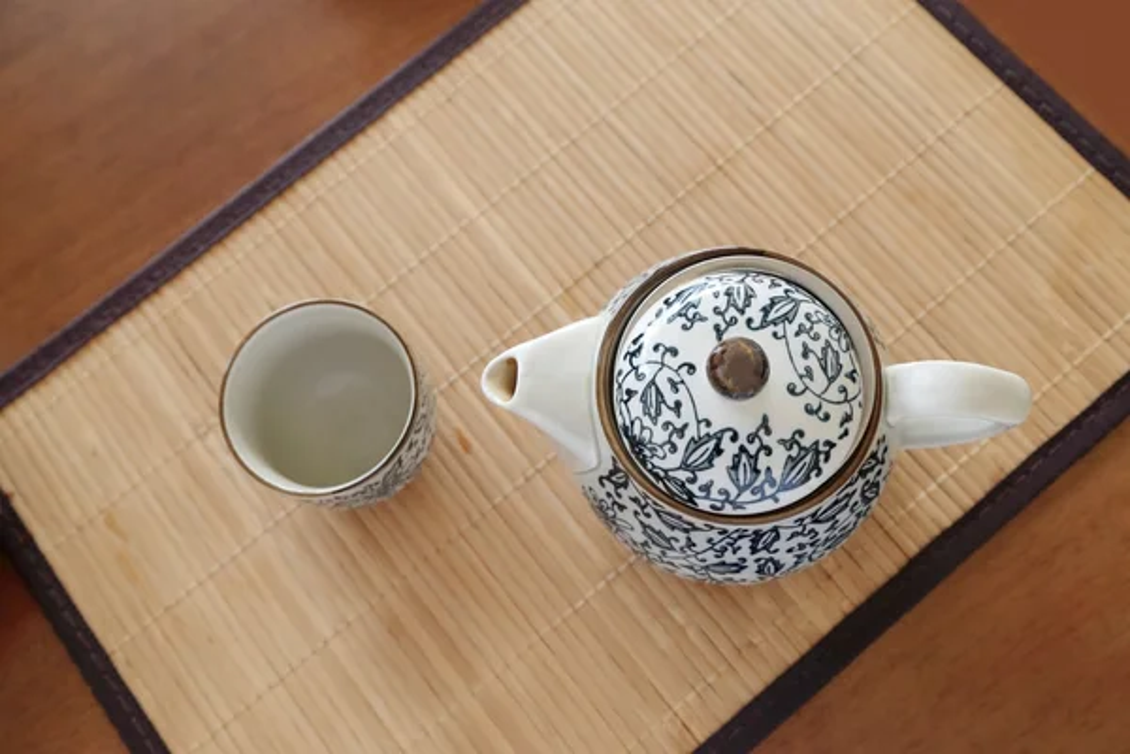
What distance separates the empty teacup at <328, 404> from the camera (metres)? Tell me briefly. Roughly 0.638m from the viewpoint.
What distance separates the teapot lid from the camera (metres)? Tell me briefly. Roughly 0.462m from the viewpoint.
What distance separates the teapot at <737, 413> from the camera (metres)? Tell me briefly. Roughly 0.468m from the viewpoint.
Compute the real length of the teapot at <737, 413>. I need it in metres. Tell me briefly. About 0.172m.
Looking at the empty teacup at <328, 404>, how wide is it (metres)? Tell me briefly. 0.083m or so.
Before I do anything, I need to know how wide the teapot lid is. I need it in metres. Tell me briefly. Best guess: 0.082m.
